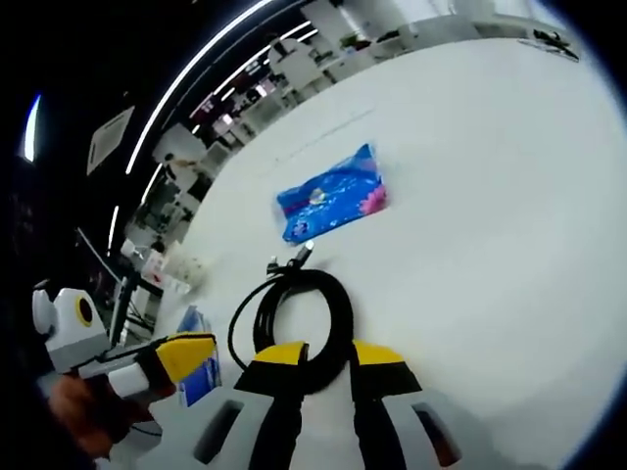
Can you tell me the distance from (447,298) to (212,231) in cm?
50.1

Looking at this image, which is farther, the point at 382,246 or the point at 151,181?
the point at 151,181

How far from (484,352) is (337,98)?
2.211ft

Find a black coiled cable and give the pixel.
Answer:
(294,318)

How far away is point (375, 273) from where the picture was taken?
160 millimetres

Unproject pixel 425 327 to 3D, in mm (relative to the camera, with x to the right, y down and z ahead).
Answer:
(66, 53, 116)

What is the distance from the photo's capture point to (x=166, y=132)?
3.236m

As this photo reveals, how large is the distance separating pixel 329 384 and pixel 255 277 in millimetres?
163

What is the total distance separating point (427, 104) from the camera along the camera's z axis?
0.249 metres

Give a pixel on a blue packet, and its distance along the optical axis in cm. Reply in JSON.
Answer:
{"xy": [333, 201], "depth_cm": 22.9}

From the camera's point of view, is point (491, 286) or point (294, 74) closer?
point (491, 286)

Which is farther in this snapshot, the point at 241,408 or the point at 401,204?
the point at 401,204

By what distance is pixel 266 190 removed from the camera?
384mm

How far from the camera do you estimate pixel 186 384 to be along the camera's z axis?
209 mm

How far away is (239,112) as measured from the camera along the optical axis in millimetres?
2614

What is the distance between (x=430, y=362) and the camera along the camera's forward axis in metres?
0.101

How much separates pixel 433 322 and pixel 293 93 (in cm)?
289.2

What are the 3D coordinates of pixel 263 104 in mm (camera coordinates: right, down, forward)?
(-719, -1699, 2017)

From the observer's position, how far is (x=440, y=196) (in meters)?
0.159
